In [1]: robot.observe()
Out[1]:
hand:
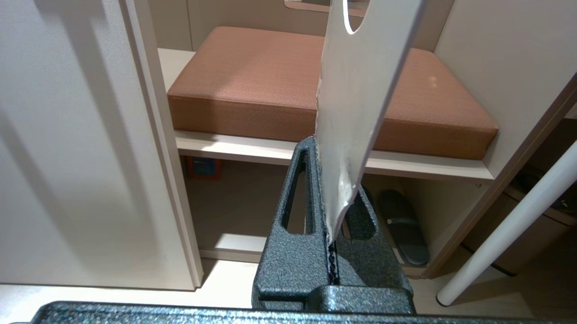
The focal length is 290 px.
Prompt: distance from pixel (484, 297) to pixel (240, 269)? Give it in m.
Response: Around 0.724 metres, point to point.

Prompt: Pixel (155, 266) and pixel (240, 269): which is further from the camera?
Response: Pixel (240, 269) sits farther back.

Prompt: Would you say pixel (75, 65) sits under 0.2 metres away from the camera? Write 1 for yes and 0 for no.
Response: 0

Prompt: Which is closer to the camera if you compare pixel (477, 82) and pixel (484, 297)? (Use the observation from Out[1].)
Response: Pixel (477, 82) is in front.

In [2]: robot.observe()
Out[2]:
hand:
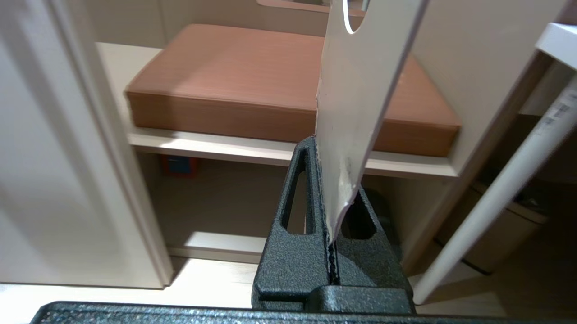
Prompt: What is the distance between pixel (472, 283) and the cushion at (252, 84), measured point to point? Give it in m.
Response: Somewhere around 0.870 metres.

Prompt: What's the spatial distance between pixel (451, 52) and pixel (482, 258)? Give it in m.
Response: They're about 0.606 metres apart.

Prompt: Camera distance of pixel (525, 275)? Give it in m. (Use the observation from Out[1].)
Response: I'd estimate 0.918 metres.

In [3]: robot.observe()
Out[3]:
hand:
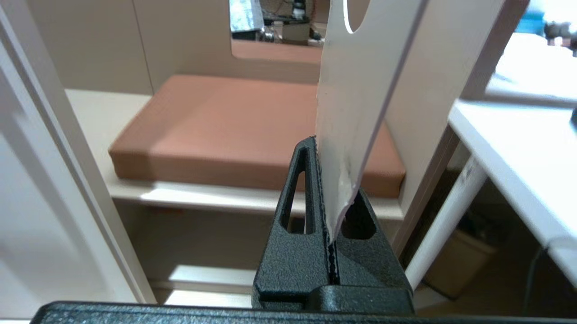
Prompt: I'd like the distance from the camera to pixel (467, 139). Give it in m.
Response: Roughly 0.443 metres.

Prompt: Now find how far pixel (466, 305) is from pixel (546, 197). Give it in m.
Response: roughly 0.835 metres

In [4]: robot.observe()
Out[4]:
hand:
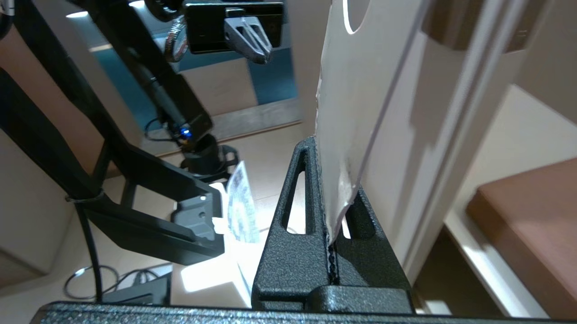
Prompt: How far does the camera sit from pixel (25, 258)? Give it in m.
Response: Close to 1.057 metres.

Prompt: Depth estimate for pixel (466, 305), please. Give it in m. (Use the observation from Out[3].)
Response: Approximately 0.956 metres.

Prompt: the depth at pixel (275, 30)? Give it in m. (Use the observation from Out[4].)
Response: Somewhere near 0.342 metres.

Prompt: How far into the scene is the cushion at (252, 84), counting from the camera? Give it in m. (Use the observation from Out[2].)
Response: That's 0.606 metres.

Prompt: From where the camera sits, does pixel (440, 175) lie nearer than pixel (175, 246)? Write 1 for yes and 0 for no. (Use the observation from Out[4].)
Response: 0

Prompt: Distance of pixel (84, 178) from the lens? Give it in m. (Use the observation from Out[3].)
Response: That's 0.515 metres.

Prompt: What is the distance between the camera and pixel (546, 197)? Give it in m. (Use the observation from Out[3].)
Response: About 0.312 metres from the camera.

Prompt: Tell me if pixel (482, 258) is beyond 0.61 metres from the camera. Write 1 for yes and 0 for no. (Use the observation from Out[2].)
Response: 1

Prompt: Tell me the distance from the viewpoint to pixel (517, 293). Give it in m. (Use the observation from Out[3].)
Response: The depth is 1.004 metres.

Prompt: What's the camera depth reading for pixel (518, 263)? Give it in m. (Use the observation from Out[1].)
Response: Looks like 0.853 metres.

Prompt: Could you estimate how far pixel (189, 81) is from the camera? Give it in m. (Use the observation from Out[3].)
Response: That's 0.920 metres.

